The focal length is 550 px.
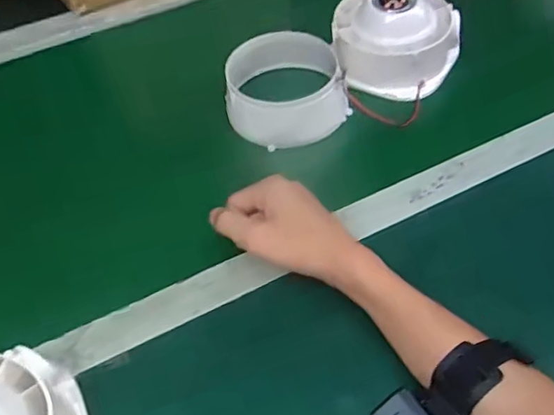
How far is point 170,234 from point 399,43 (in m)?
0.313

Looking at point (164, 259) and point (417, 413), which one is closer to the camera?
point (417, 413)

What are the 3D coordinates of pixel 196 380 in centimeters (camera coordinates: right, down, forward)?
(-5.8, 12.7, 40.4)

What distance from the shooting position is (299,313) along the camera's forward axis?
1.324 feet

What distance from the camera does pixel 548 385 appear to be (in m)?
0.313

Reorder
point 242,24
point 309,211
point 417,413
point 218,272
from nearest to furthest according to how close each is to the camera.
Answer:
point 417,413
point 309,211
point 218,272
point 242,24

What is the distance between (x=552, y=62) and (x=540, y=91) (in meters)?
0.052

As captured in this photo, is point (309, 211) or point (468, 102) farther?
point (468, 102)

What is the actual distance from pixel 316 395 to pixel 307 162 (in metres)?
0.352

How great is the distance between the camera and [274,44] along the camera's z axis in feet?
1.971

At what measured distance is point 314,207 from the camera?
44.5 cm

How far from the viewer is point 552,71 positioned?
0.802 m

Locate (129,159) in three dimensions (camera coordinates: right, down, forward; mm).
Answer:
(-149, -46, 616)

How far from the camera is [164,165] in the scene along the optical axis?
62.2 cm

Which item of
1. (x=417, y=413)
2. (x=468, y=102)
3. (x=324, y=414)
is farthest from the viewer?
(x=468, y=102)

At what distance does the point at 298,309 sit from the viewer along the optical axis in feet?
1.328

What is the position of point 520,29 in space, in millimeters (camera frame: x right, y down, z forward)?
(360, -261, 801)

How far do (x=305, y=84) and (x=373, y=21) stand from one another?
9.7 centimetres

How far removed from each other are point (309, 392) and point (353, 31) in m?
0.394

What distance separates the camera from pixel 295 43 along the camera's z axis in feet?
1.972

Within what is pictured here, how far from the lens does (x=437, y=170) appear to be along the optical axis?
51.3 cm

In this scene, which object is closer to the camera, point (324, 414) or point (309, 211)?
point (324, 414)
